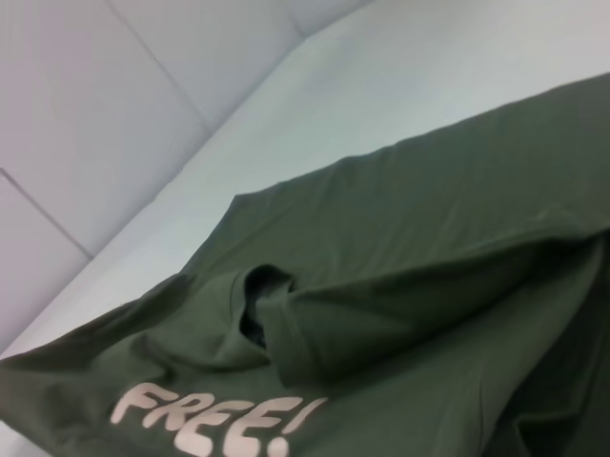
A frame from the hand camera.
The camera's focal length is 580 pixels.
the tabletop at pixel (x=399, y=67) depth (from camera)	789 mm
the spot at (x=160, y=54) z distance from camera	1176 mm
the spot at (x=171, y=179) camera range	1164 mm
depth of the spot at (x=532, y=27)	613 mm
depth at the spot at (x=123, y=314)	590 mm
